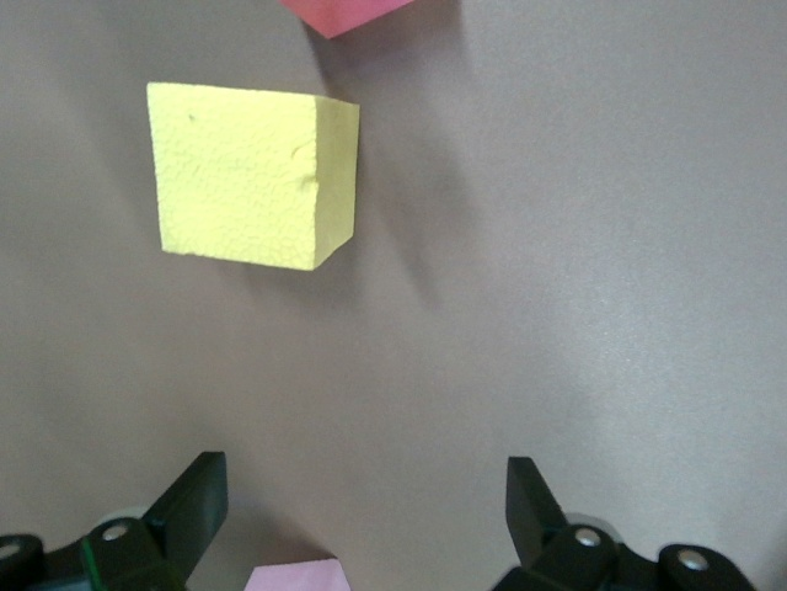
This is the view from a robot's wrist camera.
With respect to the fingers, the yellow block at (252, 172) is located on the left.
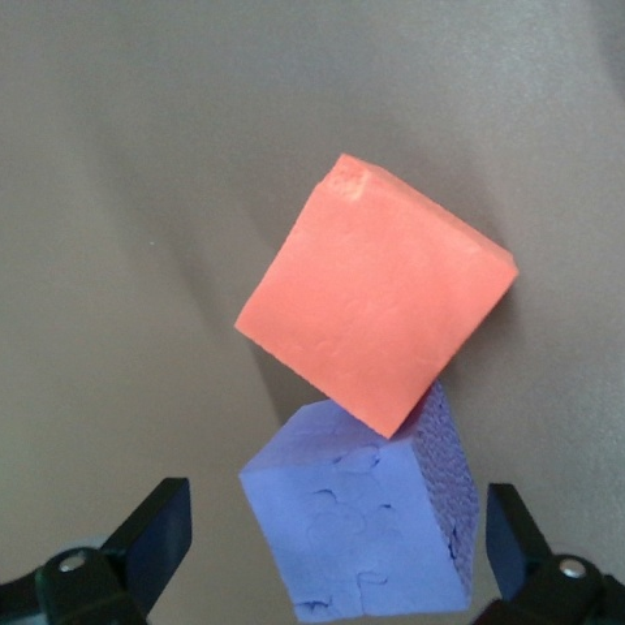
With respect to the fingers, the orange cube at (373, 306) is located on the right.
